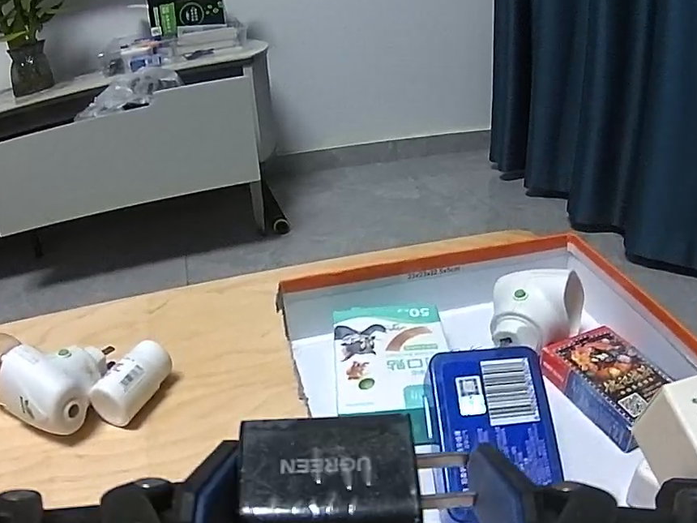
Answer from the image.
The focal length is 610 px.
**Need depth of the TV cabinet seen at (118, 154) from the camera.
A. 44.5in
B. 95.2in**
A

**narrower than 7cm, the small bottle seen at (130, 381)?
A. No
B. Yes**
B

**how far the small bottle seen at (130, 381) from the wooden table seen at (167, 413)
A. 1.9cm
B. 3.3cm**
B

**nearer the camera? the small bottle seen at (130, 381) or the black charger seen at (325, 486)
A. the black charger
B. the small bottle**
A

